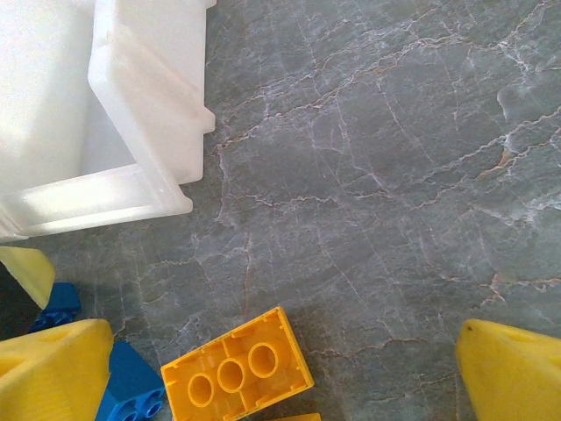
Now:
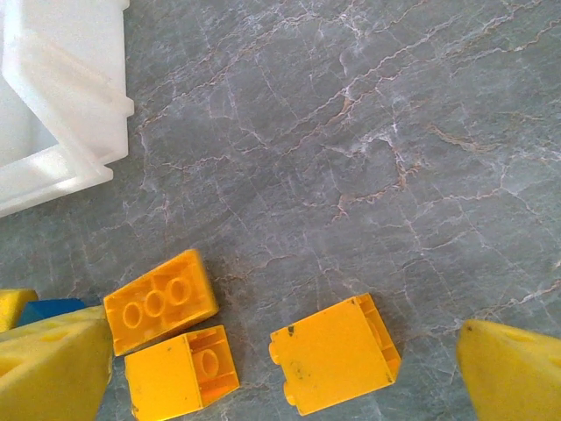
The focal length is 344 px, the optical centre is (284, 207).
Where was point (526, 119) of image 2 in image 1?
out of view
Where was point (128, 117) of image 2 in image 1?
[205, 134]
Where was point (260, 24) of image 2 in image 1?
[385, 42]
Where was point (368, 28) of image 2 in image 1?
[540, 63]
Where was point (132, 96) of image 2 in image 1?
[212, 108]
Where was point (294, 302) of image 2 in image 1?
[423, 402]
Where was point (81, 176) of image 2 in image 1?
[156, 205]
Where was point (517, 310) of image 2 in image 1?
out of view
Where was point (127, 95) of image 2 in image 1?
[206, 106]
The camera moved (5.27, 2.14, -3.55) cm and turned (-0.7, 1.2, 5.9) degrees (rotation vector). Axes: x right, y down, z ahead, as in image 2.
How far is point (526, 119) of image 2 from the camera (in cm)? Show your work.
Same point in image 1: out of view, so can't triangulate
Depth ≈ 14.2 cm
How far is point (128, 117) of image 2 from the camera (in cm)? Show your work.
Same point in image 1: (205, 134)
Lens distortion: small
Corrected for the turn = (205, 134) rotated by (0.7, -1.2, -5.9) degrees = (190, 138)
Parallax in x = 190 - 128 = 62 px
Pixels from centre = 190 - 284 = -94 px
Depth = (focal length × move right - pixels from centre × move ahead) / parallax = (344 × 5.27 - (-94) × (-3.55)) / 62 = (1812.88 - 333.7) / 62 = 1479.18 / 62 = 23.9 cm
